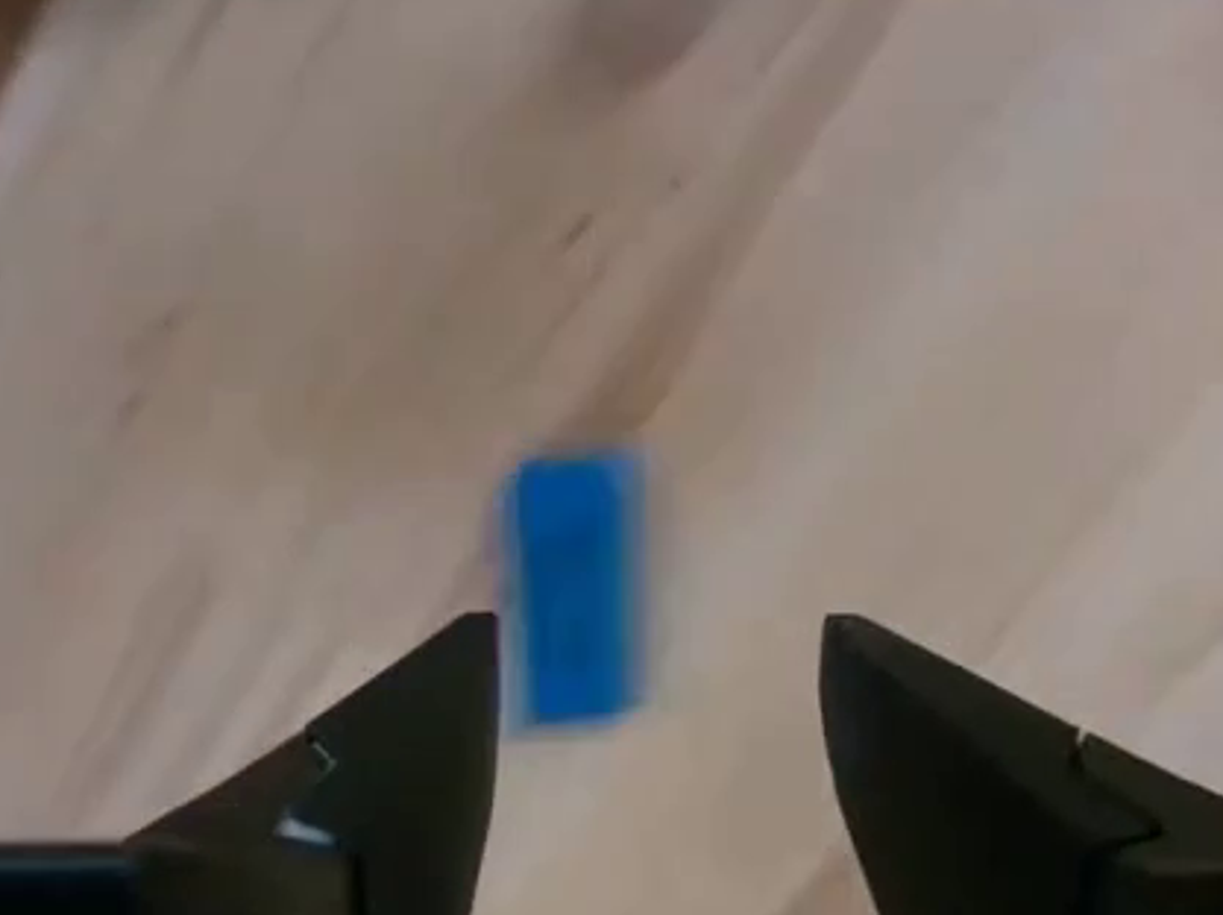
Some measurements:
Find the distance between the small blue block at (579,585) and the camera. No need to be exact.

Around 16 cm

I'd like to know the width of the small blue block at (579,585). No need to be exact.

Around 2 cm

